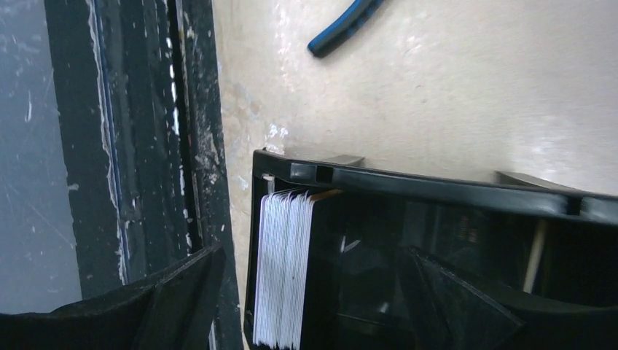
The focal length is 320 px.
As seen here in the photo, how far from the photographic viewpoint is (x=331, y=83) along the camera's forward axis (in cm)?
20.5

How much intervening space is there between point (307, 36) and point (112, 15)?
6.13 inches

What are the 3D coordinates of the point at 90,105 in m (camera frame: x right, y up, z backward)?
(-0.180, 0.059, -0.250)

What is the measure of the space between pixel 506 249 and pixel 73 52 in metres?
0.342

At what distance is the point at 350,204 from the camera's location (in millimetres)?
206

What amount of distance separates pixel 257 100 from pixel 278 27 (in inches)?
1.99

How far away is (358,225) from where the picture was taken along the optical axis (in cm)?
20.7

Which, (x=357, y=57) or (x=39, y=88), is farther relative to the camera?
(x=39, y=88)

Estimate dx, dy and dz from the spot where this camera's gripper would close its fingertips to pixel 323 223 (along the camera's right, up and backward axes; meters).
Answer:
(0.007, 0.011, -0.029)

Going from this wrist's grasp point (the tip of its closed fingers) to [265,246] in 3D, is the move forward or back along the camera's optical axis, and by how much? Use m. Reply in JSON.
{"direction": "forward", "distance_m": 0.023}

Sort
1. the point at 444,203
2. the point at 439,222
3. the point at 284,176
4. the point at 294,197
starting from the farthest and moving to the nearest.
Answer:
the point at 439,222
the point at 294,197
the point at 284,176
the point at 444,203

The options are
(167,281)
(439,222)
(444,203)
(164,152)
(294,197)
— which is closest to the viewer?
(167,281)

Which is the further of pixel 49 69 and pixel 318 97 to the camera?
pixel 49 69

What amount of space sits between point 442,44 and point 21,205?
368 mm

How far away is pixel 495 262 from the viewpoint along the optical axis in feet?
0.615

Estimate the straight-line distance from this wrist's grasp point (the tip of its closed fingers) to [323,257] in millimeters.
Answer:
39

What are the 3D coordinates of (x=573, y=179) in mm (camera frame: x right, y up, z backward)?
(145, 0, -175)

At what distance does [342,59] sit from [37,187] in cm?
28.3

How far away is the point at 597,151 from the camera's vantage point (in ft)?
0.560

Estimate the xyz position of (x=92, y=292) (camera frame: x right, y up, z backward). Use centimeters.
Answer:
(-19.2, -9.9, -27.0)

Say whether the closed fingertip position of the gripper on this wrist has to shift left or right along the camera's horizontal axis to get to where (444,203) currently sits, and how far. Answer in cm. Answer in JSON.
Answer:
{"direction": "right", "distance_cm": 5.2}

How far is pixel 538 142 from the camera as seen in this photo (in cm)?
17.7

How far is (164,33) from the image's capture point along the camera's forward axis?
0.756ft

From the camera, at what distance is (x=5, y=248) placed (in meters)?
0.293

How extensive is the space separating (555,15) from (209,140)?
0.782 ft

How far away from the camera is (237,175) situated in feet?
0.754

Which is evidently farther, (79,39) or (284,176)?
(79,39)
